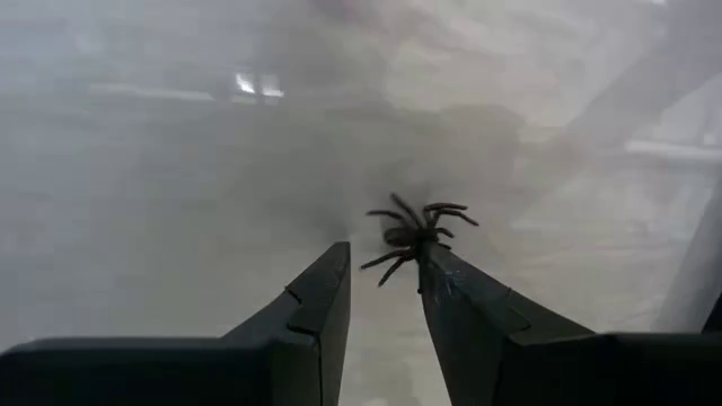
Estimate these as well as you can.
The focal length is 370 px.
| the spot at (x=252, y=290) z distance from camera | 11.0 cm |
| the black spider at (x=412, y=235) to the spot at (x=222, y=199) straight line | 5.5 cm |
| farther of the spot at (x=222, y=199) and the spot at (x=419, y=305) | The spot at (x=419, y=305) |
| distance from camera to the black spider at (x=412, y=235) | 11.1 cm |
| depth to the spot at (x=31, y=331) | 10.8 cm |
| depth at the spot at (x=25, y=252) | 9.9 cm |
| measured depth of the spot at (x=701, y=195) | 11.7 cm |
